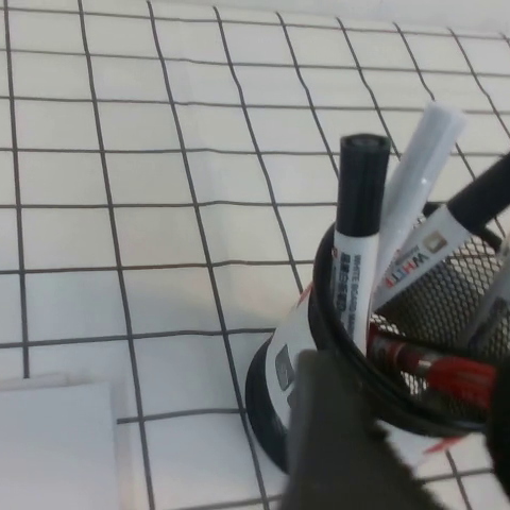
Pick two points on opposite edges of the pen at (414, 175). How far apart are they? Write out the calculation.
Real size ~ 5.1 cm
Edges: (379, 246), (450, 107)
Size in pixels = sqrt((450 - 379)**2 + (246 - 107)**2) = 156 px
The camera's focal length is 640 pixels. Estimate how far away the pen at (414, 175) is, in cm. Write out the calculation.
Depth = focal length * real size / size in pixels = 640 * 5.1 / 156 = 20.9 cm
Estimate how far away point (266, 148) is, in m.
0.393
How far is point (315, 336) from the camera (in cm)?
22.5
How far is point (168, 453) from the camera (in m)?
0.274
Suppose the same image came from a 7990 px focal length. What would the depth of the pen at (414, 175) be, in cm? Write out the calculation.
Depth = focal length * real size / size in pixels = 7990 * 5.1 / 156 = 261.2 cm
